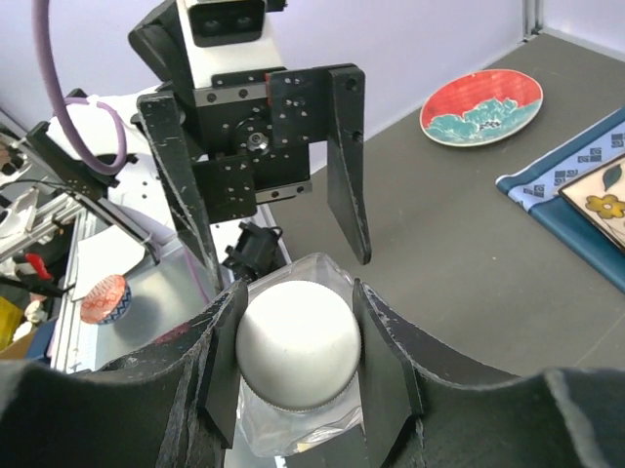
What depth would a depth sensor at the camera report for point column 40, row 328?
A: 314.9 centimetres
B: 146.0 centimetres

B

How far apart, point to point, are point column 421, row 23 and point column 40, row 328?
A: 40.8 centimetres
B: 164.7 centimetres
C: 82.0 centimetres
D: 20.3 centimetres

B

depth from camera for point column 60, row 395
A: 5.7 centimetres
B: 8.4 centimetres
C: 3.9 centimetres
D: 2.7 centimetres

C

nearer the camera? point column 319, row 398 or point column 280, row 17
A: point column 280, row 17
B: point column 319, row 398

B

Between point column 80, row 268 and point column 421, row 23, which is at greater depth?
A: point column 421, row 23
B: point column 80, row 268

B

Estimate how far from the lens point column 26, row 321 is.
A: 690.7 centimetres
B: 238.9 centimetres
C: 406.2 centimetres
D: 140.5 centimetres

B

